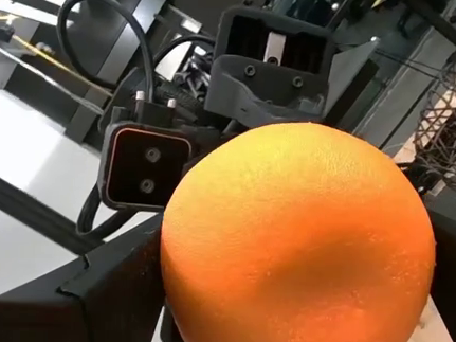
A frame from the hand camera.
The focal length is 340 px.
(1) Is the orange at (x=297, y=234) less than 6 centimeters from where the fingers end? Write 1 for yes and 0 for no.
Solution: 1
